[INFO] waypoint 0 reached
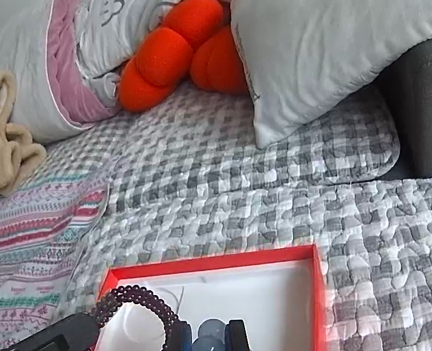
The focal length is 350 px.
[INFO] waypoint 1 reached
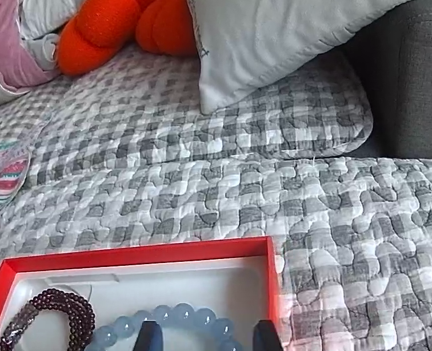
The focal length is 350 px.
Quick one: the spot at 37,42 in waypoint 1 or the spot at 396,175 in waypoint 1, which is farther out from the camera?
The spot at 37,42 in waypoint 1
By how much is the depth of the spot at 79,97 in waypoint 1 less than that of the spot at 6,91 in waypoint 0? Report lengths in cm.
26.5 cm
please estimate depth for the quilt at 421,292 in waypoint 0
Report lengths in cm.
23.0 cm
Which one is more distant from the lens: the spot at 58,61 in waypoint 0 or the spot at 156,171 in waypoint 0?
The spot at 58,61 in waypoint 0
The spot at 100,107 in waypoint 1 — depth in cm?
50.9 cm
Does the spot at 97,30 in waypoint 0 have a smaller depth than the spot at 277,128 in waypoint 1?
No
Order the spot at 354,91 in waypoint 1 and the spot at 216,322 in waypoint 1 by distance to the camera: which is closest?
The spot at 216,322 in waypoint 1
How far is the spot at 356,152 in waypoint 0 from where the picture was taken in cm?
41.4 cm
